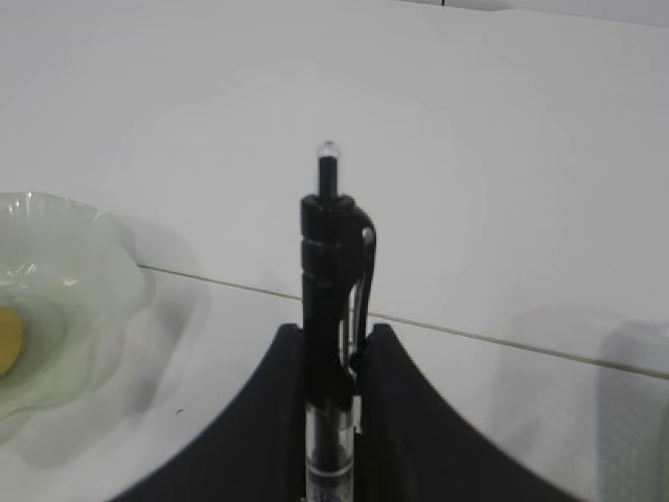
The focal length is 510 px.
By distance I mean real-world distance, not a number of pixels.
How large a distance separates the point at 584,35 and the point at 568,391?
1.849 ft

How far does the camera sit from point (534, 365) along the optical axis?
1.230 ft

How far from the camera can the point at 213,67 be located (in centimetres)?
64.9

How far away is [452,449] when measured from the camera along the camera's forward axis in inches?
2.75

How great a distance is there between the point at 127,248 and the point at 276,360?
1.268 ft

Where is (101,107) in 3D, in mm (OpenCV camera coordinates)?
(-266, -141, 586)

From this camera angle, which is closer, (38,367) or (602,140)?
(38,367)

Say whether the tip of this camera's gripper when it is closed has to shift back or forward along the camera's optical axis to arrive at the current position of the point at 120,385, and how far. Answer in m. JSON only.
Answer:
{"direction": "forward", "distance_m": 0.236}

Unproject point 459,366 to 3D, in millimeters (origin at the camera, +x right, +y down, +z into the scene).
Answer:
(89, 98, 373)

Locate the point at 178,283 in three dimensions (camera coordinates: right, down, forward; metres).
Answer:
(-0.129, 0.043, 0.419)

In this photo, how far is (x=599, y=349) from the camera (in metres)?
0.39

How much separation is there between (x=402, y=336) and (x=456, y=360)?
0.04 meters

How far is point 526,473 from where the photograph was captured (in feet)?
0.21

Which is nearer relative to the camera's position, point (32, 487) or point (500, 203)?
point (32, 487)

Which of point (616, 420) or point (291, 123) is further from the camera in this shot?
point (291, 123)

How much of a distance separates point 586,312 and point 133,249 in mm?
377

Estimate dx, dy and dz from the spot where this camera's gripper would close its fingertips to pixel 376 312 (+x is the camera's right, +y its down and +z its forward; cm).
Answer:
(3.3, 3.8, 28.3)

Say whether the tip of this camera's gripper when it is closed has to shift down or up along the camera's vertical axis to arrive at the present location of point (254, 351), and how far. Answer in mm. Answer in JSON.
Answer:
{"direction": "down", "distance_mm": 63}

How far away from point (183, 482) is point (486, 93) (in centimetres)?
62.4

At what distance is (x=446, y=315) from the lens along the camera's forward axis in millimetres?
403

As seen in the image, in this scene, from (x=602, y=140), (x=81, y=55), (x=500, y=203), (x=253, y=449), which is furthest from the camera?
(x=81, y=55)

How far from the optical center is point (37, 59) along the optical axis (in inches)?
25.78

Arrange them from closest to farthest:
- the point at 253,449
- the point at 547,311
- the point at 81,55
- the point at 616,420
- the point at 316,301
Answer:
the point at 253,449 < the point at 316,301 < the point at 616,420 < the point at 547,311 < the point at 81,55

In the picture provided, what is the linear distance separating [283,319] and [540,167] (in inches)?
12.24

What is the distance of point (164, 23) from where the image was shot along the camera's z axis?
72.7 centimetres

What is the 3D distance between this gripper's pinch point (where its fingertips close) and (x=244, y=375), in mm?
263

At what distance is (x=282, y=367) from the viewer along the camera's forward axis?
0.09 metres
